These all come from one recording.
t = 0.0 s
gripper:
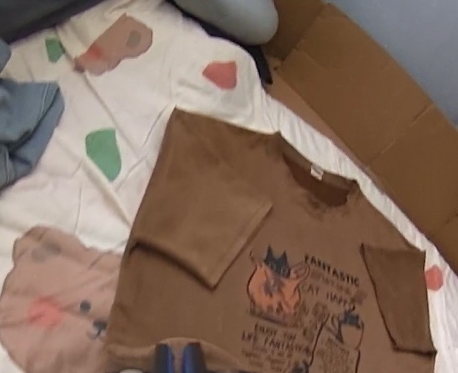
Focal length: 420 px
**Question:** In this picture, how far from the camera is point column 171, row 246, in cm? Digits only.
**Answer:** 46.6

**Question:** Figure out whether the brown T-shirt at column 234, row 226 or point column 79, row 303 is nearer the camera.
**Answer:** point column 79, row 303

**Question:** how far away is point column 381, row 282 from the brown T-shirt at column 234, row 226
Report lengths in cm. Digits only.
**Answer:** 28.4

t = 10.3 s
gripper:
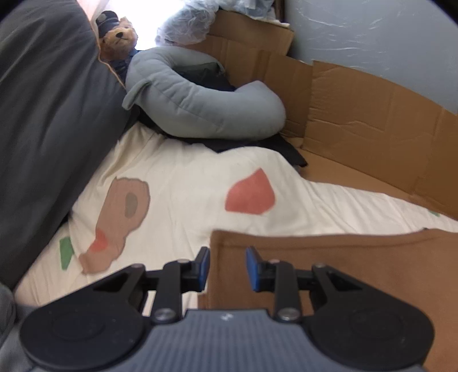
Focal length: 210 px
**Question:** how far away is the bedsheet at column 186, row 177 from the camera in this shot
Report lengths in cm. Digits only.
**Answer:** 26.0

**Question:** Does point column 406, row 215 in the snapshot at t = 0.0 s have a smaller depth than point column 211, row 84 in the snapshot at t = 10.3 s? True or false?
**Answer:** false

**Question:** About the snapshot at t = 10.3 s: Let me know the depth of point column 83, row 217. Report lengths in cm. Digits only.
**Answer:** 25.5

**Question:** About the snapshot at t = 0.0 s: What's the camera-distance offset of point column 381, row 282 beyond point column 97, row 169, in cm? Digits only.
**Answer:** 16.4

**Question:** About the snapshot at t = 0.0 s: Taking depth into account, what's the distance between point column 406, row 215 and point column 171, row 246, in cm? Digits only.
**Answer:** 60.6

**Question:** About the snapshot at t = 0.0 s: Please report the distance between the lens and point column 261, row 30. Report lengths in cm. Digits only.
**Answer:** 72.8

